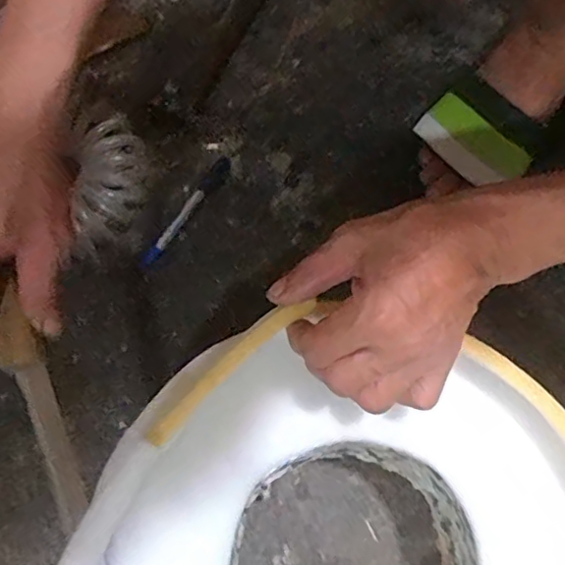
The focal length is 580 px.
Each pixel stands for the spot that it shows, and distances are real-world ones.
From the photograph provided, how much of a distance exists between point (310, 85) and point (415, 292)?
1.205ft

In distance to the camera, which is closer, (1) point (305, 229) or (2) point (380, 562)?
(2) point (380, 562)

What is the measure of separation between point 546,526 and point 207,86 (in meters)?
0.476

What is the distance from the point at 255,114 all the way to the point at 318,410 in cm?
32.9

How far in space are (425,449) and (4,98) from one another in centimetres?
31.8

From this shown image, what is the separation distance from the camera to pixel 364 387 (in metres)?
0.320

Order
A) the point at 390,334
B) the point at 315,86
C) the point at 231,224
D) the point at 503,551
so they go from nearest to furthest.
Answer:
the point at 390,334 < the point at 503,551 < the point at 231,224 < the point at 315,86

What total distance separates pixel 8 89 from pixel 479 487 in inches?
14.09

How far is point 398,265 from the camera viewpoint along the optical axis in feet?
0.972

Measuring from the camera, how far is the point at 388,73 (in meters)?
0.598

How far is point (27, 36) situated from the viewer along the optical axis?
0.301 metres

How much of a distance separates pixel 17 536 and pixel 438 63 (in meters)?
0.572

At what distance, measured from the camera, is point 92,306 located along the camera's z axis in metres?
0.492

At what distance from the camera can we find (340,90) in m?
0.591

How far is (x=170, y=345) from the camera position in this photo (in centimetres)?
49.4

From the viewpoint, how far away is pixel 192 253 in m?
0.519

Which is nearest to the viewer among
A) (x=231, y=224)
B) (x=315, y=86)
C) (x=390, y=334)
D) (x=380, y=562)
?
(x=390, y=334)

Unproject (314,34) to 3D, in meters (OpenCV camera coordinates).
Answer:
(0.034, -0.262, 0.624)

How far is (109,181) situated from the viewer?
1.730 feet

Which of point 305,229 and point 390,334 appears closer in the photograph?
point 390,334

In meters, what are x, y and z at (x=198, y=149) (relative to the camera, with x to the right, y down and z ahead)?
(-0.079, -0.126, 0.556)

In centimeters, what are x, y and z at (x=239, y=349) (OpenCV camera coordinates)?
(-2.5, 3.8, 33.1)

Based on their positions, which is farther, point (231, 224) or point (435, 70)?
point (435, 70)
